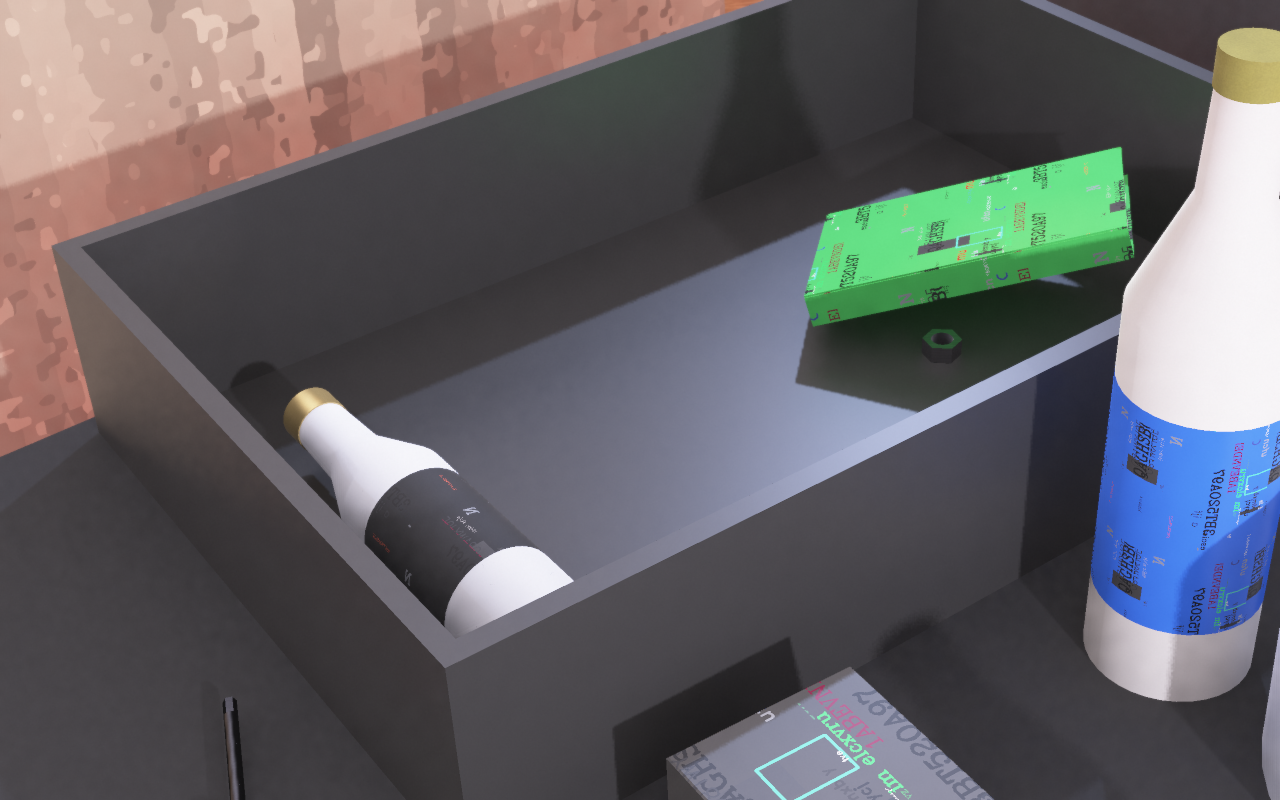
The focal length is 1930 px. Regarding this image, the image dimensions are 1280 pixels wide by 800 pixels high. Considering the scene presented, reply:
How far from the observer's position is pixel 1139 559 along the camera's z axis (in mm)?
829

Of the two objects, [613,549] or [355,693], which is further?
[613,549]

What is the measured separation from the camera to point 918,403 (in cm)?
105.2

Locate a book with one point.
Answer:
(972, 237)

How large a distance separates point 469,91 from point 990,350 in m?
0.475

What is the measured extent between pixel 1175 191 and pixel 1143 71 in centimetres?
7.4

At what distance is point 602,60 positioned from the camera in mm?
1150

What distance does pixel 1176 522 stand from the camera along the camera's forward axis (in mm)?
807

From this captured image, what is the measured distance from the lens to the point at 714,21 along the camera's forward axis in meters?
1.188

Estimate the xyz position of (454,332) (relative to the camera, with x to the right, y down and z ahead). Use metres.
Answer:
(-0.108, -0.039, 1.129)

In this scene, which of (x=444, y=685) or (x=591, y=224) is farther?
(x=591, y=224)

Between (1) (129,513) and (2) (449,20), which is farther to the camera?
(2) (449,20)

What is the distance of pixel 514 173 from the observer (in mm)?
1142

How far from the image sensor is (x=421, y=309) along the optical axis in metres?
1.148

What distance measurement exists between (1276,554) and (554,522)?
356mm

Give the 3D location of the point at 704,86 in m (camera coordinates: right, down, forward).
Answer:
(0.040, -0.195, 1.198)

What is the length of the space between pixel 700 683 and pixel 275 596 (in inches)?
8.12

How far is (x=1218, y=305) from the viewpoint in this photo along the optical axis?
753mm
